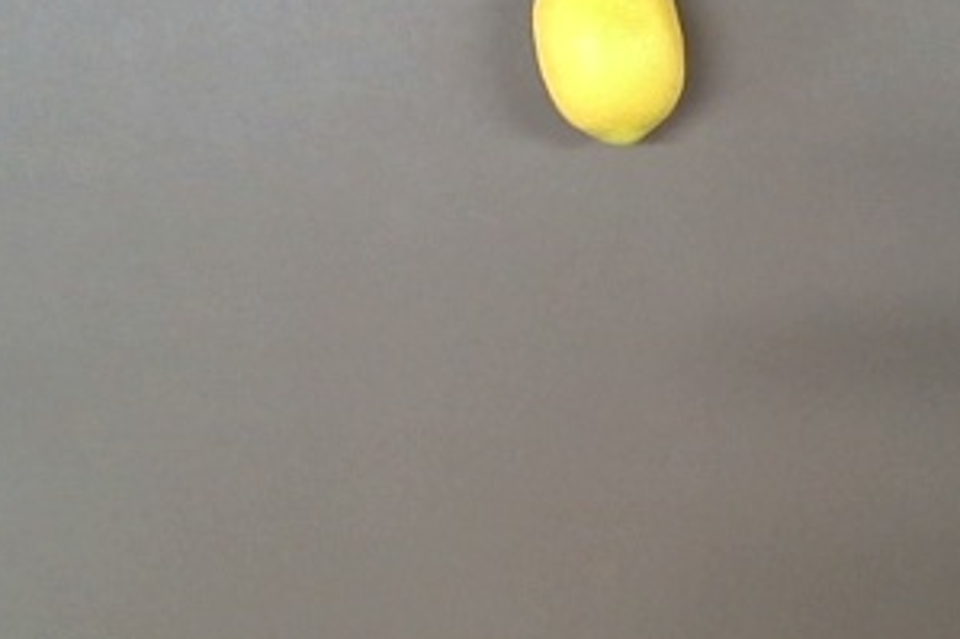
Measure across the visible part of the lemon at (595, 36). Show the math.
Real span ~ 6.2 cm
Opposite edges: (534, 36), (682, 36)
Apparent span = 682 - 534 = 148 px
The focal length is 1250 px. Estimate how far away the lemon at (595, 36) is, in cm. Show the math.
Depth = focal length * real span / apparent span = 1250 * 6.2 / 148 = 52.4 cm
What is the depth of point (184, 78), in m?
0.579
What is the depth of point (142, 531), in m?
0.620
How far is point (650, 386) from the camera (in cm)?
59.8
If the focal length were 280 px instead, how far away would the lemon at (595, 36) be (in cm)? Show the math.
Depth = focal length * real span / apparent span = 280 * 6.2 / 148 = 11.7 cm
